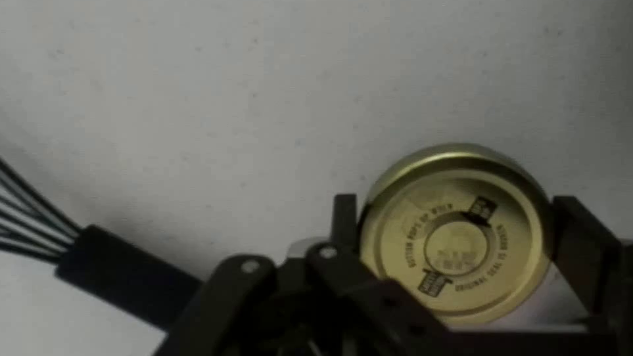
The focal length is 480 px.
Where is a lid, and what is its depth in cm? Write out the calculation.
Location: (457, 245)
Edges: (383, 174), (538, 285)
Apparent span = √((538 − 383)² + (285 − 174)²) = 191 px
True span ≈ 6.8 cm
Depth = focal length × true span / apparent span = 480 × 6.8 / 191 = 17.1 cm
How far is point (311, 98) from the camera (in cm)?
16.9
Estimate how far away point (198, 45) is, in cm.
16.3
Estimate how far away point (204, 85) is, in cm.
16.8
